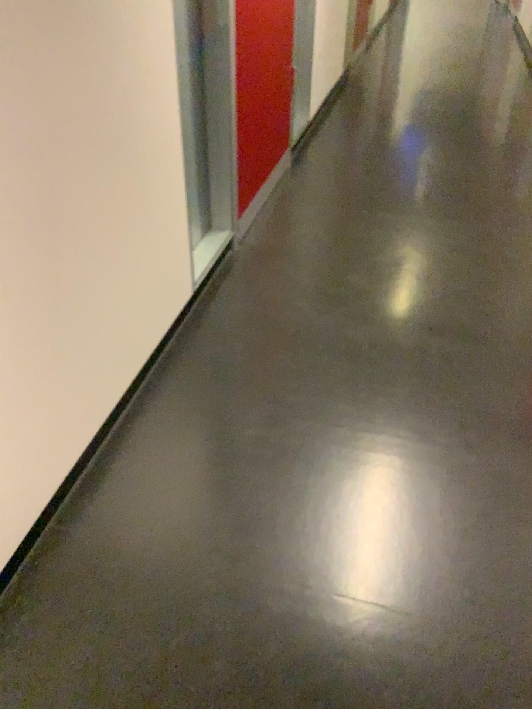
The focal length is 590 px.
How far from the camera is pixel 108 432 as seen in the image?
5.11 ft

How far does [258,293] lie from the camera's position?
2186 millimetres

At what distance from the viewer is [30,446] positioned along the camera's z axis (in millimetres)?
1213

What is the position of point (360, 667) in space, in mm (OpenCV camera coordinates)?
(180, 605, 1119)

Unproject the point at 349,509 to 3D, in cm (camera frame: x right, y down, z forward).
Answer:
(20, 39, 141)

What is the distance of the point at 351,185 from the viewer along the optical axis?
119 inches

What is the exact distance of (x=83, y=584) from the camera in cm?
125

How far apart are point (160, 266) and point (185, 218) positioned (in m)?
0.26

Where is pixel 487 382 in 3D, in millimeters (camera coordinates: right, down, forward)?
(675, 107, 1795)

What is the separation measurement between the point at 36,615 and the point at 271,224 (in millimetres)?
1896

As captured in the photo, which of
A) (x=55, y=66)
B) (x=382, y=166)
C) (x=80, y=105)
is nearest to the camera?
(x=55, y=66)

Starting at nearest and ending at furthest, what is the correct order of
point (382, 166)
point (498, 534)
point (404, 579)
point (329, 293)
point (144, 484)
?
point (404, 579) → point (498, 534) → point (144, 484) → point (329, 293) → point (382, 166)

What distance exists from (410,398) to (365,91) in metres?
3.40

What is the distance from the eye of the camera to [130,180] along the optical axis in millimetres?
1449

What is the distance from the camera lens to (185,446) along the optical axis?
157cm

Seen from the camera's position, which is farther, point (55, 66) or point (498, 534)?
point (498, 534)

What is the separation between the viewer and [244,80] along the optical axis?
226cm

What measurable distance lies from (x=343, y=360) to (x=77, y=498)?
0.89 meters

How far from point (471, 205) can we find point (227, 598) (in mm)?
2281

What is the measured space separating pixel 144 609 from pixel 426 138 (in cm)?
330

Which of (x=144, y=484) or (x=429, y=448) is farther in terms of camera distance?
(x=429, y=448)

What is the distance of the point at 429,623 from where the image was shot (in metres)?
1.19
